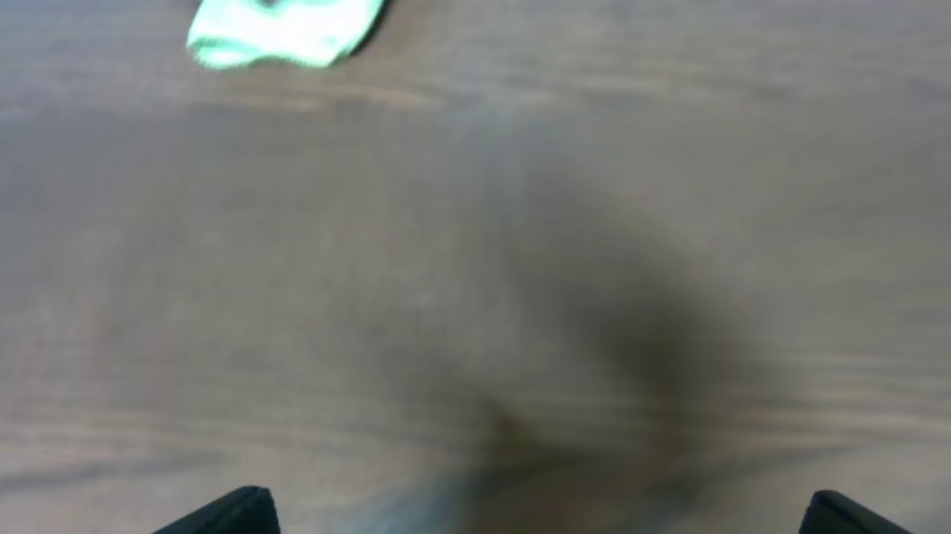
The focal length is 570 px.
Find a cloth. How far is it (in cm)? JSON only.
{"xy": [302, 32], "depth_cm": 29.7}
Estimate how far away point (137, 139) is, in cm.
28.7
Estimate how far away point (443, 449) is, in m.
0.219
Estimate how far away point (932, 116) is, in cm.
28.8
